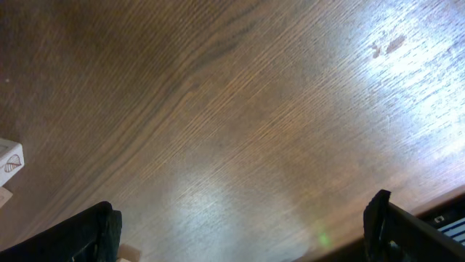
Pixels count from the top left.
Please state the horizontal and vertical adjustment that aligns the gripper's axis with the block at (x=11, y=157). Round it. left by 20 cm / down by 4 cm
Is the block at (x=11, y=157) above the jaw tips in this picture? yes
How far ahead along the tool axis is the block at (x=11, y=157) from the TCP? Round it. ~11 cm
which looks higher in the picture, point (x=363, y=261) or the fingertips the fingertips
